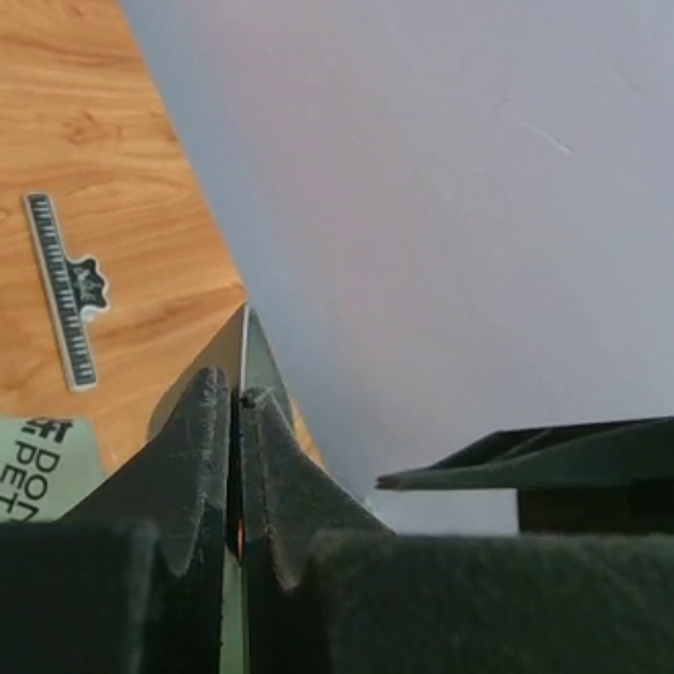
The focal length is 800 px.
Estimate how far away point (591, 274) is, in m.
0.727
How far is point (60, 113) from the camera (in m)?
0.659
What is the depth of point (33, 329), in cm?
53.8
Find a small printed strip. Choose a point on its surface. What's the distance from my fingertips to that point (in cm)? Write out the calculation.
Where the fingertips would meet: pixel (235, 398), depth: about 14.9 cm
Small printed strip: pixel (64, 289), depth: about 56.5 cm
Ahead = object depth - fingertip depth = 56.5 - 14.9 = 41.6 cm
Right of the fingertips: about -12.3 cm
Down from the fingertips: about -2.6 cm
Total distance = sqrt(ahead^2 + right^2 + down^2) = sqrt(41.6^2 + (-12.3)^2 + (-2.6)^2) = 43.5 cm
